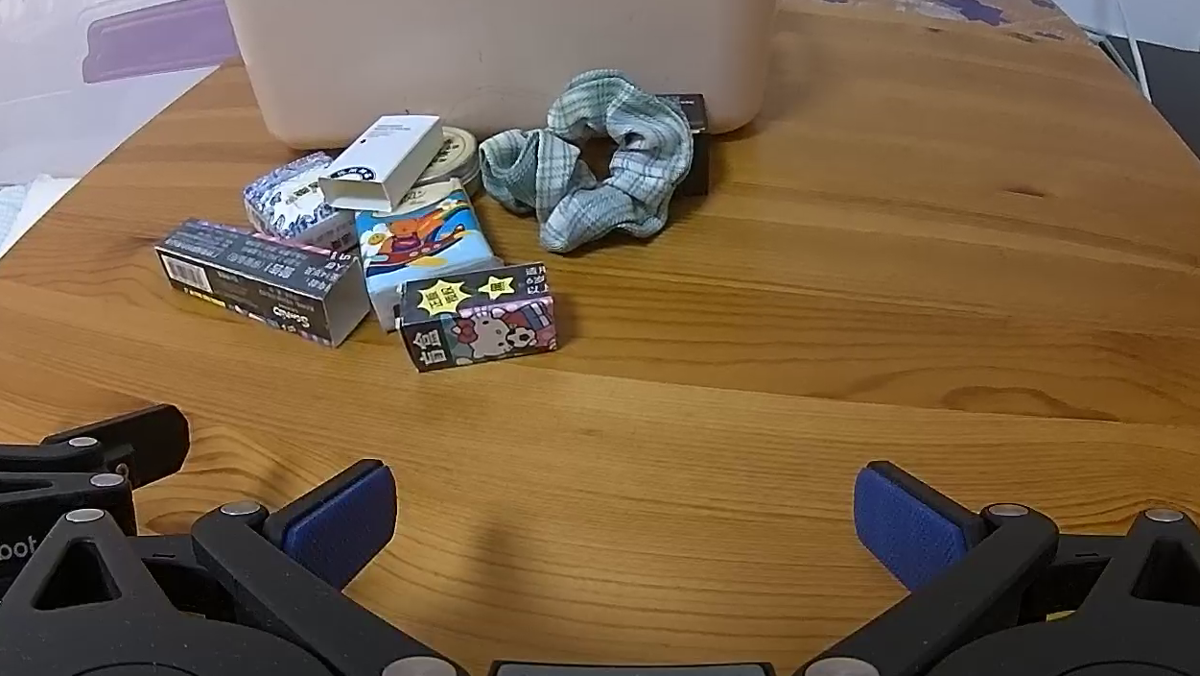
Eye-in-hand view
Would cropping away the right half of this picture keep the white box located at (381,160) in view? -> Yes
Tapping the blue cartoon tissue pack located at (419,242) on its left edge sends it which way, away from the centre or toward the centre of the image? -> Toward the centre
